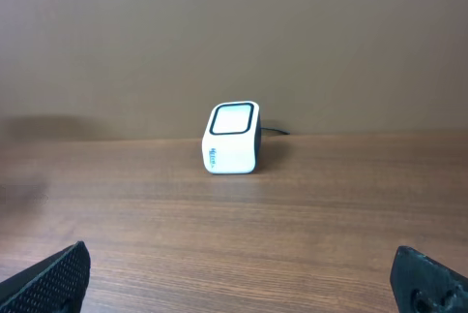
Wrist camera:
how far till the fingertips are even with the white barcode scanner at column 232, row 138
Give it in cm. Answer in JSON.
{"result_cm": 40.0}
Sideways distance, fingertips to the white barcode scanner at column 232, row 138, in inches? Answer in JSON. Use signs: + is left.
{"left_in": 0.6}
